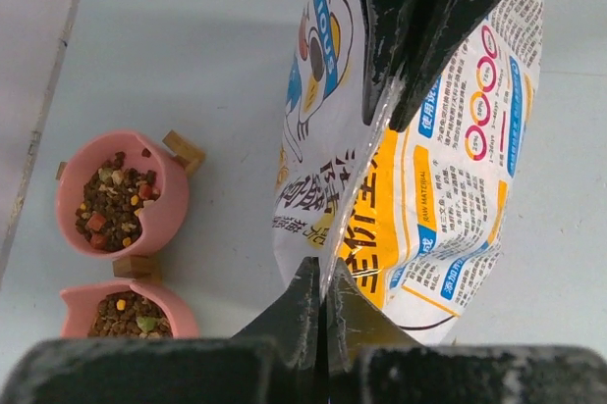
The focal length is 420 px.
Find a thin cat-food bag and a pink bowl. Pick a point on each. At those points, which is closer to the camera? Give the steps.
Thin cat-food bag: pixel (420, 228), depth ≈ 18.0 cm
Pink bowl: pixel (163, 214), depth ≈ 39.3 cm
Depths: 18.0 < 39.3
Closer to the camera: thin cat-food bag
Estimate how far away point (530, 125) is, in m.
0.376
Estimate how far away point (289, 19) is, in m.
0.461
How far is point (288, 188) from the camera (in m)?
0.225
